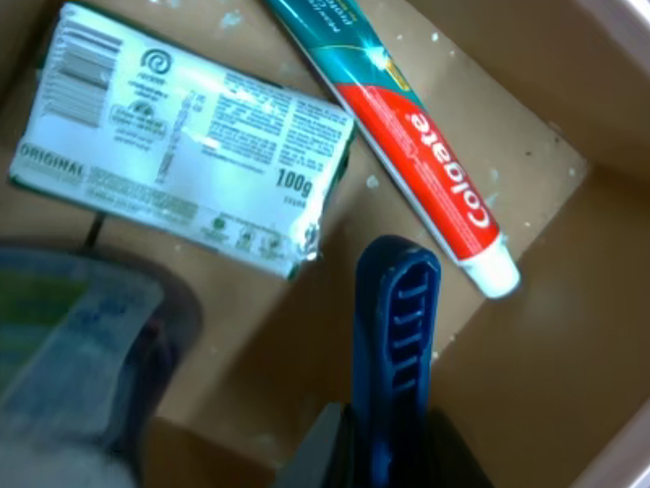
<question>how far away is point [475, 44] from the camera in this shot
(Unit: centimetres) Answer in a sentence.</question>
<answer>The camera sees point [475, 44] at a depth of 16.2 centimetres.</answer>
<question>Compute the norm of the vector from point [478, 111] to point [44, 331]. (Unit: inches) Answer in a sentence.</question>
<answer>The vector from point [478, 111] to point [44, 331] has a length of 6.1 inches.</answer>
